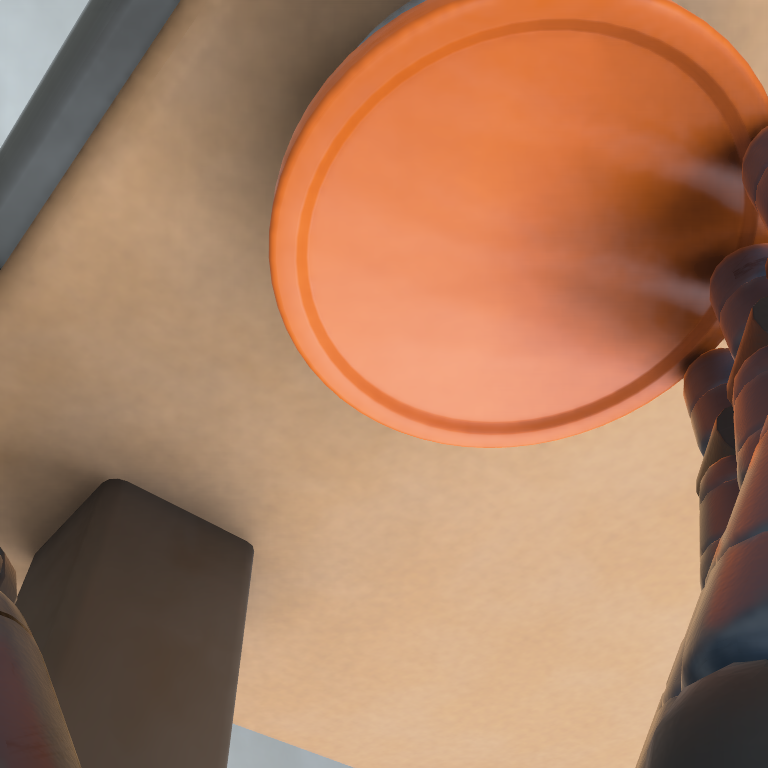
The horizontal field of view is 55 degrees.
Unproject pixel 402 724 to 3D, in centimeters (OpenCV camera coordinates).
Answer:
(0.9, 16.3, 35.2)

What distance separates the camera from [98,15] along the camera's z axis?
6.41 inches

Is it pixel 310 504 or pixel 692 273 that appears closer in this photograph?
pixel 692 273

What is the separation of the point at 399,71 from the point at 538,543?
0.197m

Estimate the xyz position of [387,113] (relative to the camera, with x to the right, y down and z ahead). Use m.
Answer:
(0.001, -0.044, 0.119)

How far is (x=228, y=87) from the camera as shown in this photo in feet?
0.539

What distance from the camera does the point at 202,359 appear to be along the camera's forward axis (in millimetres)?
211

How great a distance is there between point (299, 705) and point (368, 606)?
0.082 metres

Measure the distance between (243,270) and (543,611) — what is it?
190 mm

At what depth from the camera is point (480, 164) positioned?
12.5 centimetres

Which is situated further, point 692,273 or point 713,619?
point 692,273

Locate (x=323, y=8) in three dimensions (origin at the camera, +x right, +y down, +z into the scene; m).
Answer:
(-0.013, -0.079, 0.155)

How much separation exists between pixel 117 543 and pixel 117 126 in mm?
123

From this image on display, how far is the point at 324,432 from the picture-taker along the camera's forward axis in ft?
0.758

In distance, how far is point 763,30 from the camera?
0.161 meters

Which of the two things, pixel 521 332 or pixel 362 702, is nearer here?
pixel 521 332

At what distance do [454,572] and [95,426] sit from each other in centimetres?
14.0

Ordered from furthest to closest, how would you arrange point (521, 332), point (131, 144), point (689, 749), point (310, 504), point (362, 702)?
point (362, 702) > point (310, 504) > point (131, 144) > point (521, 332) > point (689, 749)

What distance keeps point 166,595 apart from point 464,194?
16.0 centimetres

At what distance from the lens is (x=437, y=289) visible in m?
0.140

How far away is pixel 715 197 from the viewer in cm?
13.1

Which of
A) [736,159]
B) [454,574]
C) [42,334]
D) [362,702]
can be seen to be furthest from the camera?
[362,702]

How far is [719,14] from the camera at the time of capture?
15.9cm
